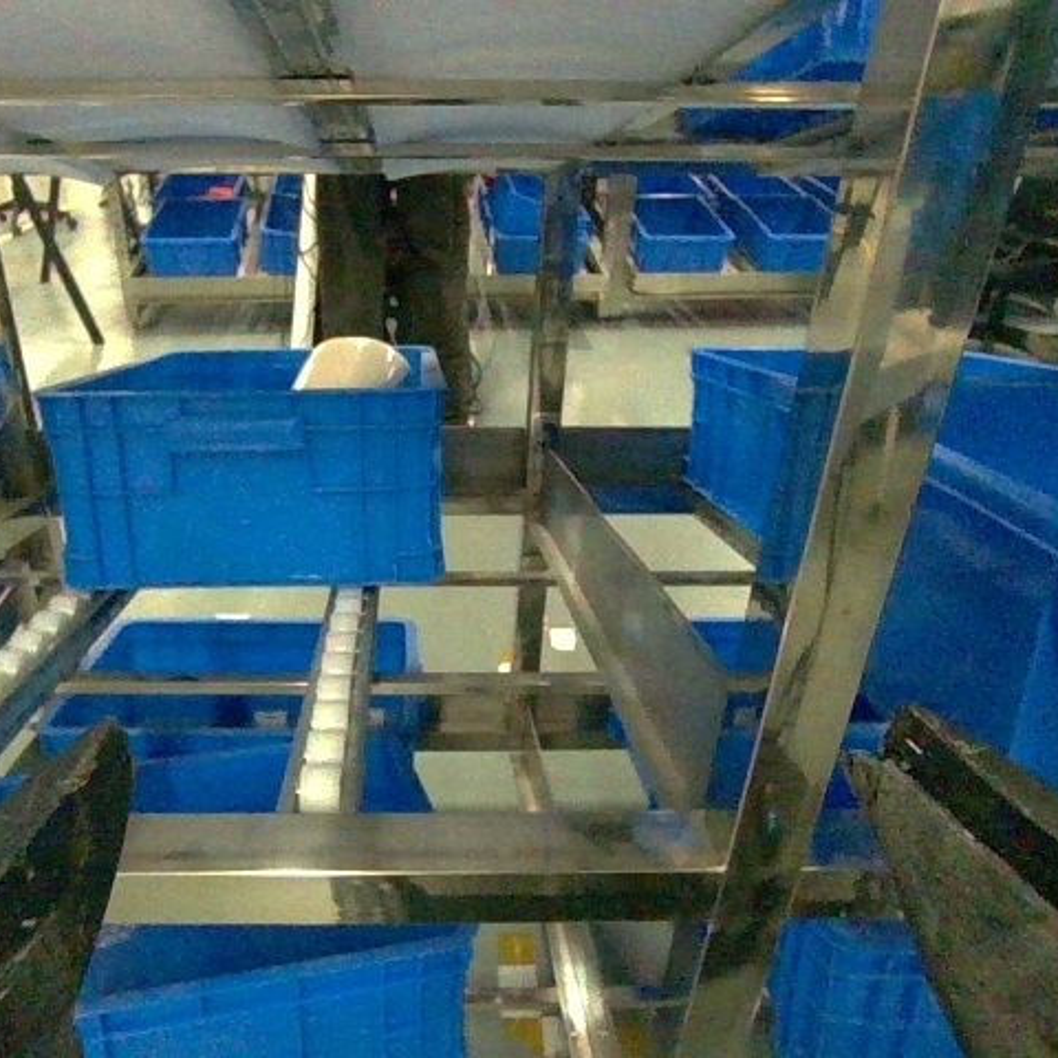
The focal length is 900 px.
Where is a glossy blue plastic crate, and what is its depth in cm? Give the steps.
Location: (201, 472)
Opposite edges: (55, 470), (440, 464)
Apparent size = √((440 - 55)² + (470 - 464)²) = 385 px
Physical size ≈ 30.1 cm
Depth = focal length · physical size / apparent size = 900 · 30.1 / 385 = 70.4 cm
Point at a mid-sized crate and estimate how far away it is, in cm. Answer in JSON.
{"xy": [250, 721], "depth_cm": 129.0}
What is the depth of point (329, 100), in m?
0.49
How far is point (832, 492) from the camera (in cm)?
32.5
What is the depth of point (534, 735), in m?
1.22
